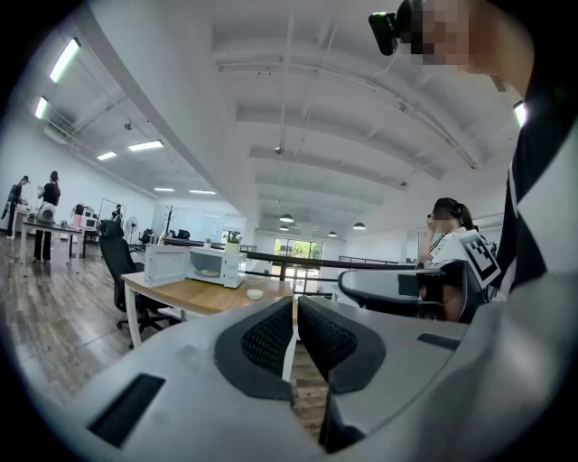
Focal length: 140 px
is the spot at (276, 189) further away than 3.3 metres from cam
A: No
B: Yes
B

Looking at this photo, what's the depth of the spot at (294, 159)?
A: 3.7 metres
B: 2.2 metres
A

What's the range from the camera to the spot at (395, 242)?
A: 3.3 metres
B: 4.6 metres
B

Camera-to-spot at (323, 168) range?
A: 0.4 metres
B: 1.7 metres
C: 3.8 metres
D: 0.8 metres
C

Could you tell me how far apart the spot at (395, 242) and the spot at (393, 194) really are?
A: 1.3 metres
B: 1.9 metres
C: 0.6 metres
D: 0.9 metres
B

